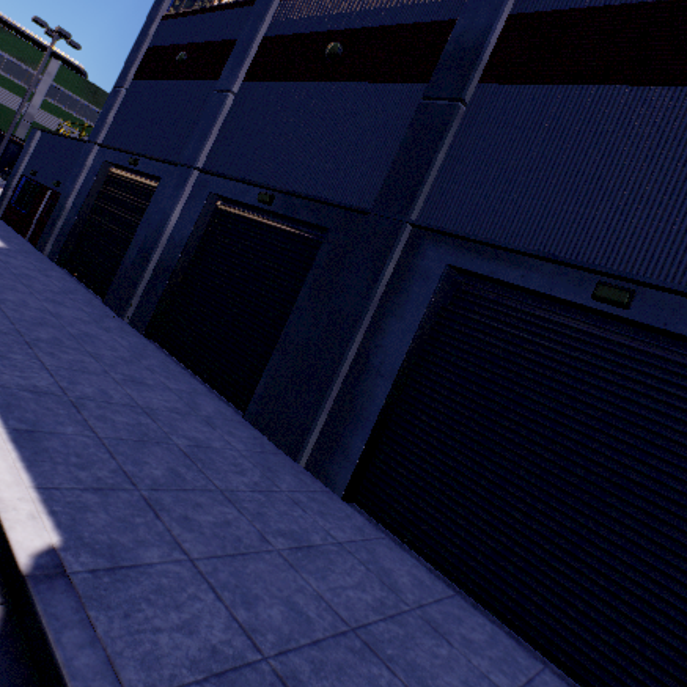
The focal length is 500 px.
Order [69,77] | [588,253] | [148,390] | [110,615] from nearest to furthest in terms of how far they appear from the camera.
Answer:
[110,615] < [588,253] < [148,390] < [69,77]

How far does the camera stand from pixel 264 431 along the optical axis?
34.2 ft

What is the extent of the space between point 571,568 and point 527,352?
9.62ft

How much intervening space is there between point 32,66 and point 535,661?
6525 cm

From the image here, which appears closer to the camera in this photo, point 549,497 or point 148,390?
point 549,497

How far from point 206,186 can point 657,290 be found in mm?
11436

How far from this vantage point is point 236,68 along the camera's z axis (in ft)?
46.2

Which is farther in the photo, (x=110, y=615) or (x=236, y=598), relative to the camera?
(x=236, y=598)

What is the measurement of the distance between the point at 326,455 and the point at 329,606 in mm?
3839

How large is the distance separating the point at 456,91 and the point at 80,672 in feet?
32.0

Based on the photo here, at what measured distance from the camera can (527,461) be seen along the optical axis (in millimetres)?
7693

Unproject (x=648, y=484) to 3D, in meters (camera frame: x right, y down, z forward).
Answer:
(3.87, 1.74, 6.78)

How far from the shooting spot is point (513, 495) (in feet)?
25.3

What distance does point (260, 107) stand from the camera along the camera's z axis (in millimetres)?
13247

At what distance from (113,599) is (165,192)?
1294 centimetres

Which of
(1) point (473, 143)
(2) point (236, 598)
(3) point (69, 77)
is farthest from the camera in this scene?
(3) point (69, 77)

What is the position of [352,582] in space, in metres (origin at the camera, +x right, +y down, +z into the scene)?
(0.10, 2.78, 6.36)

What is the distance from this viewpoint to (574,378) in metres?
7.53

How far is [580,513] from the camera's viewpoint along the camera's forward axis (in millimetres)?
7170

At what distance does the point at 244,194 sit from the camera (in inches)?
501

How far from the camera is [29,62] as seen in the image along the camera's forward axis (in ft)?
162

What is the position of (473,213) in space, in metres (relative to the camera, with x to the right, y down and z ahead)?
(2.27, -2.31, 8.65)

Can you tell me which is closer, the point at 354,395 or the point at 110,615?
the point at 110,615
